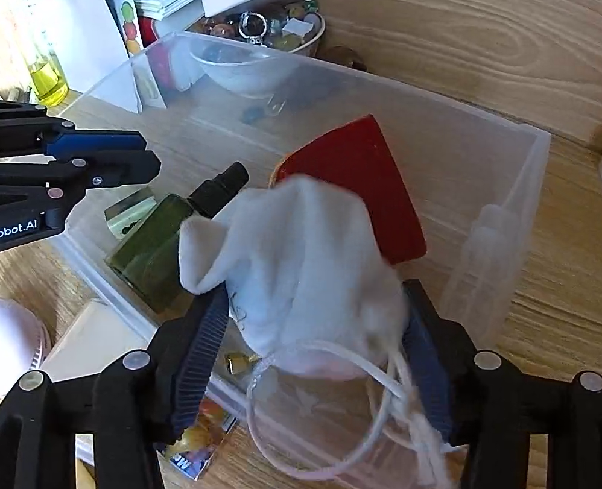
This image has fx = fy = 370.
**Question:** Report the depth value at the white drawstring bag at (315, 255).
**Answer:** roughly 11.2 centimetres

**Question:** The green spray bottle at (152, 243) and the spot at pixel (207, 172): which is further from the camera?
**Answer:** the spot at pixel (207, 172)

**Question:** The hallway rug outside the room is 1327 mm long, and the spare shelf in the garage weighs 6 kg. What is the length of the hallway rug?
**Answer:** 1327 mm

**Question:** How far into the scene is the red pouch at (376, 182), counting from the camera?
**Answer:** roughly 17.7 centimetres

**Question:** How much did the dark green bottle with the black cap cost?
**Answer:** The photo can't show what the bottle cost.

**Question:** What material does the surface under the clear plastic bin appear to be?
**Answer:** Wood

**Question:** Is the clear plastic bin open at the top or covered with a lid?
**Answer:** The bin is open at the top.

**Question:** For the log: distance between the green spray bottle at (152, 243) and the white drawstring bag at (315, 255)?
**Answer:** roughly 9.9 centimetres

